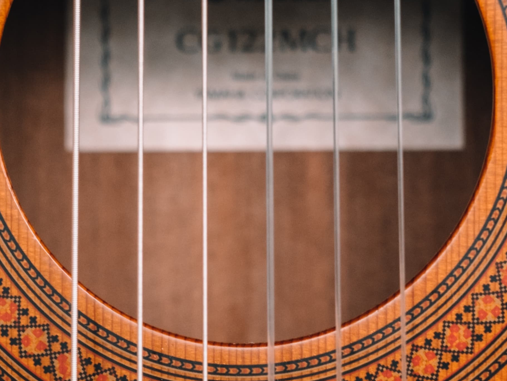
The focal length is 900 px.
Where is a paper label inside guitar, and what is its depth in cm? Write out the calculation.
Location: (289, 53)
Edges: (84, 49), (462, 56)
Size in the image = sqrt((462 - 84)**2 + (56 - 49)**2) = 378 px
Physical size ~ 8.5 cm
Distance = focal length * physical size / size in the image = 900 * 8.5 / 378 = 20.2 cm
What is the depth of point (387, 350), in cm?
14.1
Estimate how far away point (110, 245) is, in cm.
20.8
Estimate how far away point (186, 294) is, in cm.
20.9
